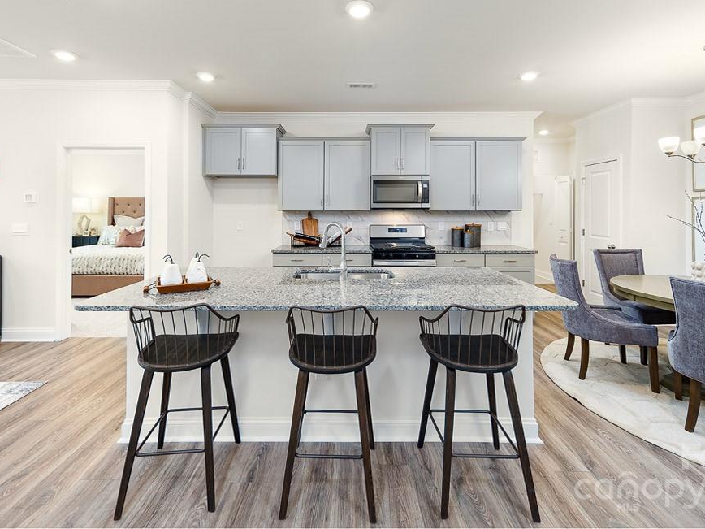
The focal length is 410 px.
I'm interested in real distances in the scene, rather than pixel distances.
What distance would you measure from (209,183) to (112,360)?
2297 millimetres

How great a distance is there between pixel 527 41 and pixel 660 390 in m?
2.68

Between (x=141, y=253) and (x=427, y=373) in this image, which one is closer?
(x=427, y=373)

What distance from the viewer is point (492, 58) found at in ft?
10.9

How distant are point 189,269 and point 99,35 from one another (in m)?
2.19

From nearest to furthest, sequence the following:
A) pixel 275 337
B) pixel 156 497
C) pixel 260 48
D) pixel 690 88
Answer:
1. pixel 156 497
2. pixel 275 337
3. pixel 260 48
4. pixel 690 88

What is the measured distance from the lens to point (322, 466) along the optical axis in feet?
6.47

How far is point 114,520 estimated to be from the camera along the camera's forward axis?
5.35 ft

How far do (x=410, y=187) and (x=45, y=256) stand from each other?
3.80 m

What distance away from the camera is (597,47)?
10.1 feet

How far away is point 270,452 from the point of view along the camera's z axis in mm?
2107

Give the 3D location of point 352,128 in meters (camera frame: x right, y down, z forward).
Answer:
(0.01, -1.64, 4.95)

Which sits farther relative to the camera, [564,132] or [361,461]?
[564,132]

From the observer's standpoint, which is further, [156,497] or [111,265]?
[111,265]

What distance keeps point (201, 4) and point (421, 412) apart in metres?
2.80

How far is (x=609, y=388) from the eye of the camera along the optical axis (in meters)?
2.81

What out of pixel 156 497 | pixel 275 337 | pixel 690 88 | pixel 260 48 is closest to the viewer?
pixel 156 497

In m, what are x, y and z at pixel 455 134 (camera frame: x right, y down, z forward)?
(1.25, -1.58, 4.92)

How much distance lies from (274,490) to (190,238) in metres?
3.25

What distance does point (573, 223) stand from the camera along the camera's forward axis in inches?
256

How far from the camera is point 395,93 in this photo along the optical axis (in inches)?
165

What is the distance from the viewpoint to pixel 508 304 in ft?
5.62

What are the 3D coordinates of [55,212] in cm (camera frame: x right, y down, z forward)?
(-289, -51, 408)
